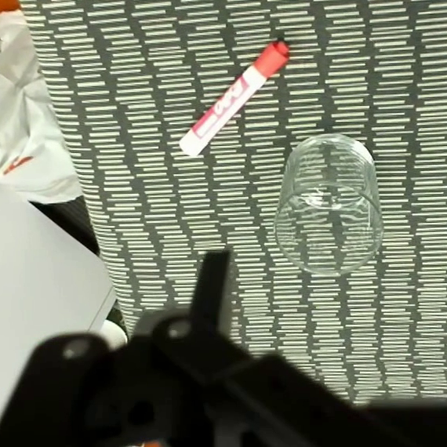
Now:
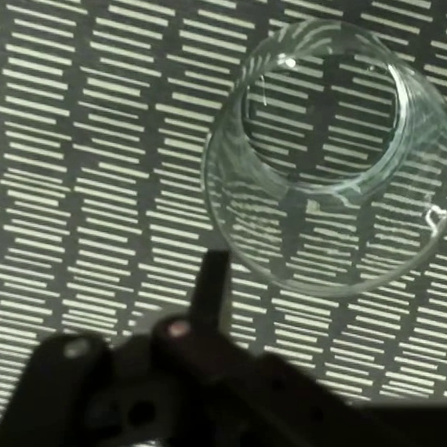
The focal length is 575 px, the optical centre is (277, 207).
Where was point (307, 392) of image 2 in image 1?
on the gripper
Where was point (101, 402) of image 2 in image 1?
on the gripper
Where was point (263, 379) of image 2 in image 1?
on the gripper
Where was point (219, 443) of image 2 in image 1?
on the gripper
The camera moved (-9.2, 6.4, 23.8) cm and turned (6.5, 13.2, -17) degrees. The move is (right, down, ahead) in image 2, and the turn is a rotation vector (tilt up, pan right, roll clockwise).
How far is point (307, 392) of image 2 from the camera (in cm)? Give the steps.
Same point in image 1: it moves with the camera, so can't triangulate
Depth by eye ~ 8.9 cm
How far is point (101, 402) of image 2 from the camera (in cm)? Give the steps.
Same point in image 1: it moves with the camera, so can't triangulate
Depth by eye ~ 10.5 cm
